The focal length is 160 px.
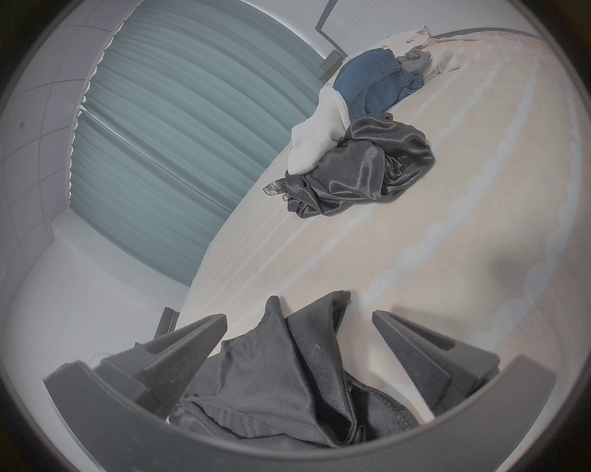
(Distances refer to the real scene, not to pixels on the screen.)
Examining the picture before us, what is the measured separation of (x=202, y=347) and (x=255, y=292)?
0.204 m

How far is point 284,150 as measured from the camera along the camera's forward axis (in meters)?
0.960

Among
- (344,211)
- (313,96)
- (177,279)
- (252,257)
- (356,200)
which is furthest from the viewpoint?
(177,279)

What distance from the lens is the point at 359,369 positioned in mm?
88

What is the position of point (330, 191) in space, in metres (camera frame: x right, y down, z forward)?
(0.045, -0.057, 0.198)

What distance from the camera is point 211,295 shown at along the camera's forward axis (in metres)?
0.472

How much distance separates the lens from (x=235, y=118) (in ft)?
3.753

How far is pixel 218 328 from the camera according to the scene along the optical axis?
0.080 m

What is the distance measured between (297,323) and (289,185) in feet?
0.687

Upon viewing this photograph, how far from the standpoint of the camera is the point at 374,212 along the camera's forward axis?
0.523 feet

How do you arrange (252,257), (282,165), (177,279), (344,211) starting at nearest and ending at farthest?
(344,211) < (252,257) < (282,165) < (177,279)

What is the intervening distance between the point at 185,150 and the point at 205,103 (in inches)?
18.10

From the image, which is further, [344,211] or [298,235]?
[298,235]

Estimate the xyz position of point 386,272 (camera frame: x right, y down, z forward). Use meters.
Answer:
(0.074, 0.030, 0.118)

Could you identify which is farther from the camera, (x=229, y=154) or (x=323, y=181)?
(x=229, y=154)

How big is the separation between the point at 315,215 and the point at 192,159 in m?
1.585

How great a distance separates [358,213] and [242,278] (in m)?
0.279

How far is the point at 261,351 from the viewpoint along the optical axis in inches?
6.20

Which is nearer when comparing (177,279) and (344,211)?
(344,211)

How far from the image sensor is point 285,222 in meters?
0.319

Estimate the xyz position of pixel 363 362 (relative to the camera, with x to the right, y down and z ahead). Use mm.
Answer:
(49, 90, 90)

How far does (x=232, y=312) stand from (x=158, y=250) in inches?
87.17

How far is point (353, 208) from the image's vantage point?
188mm
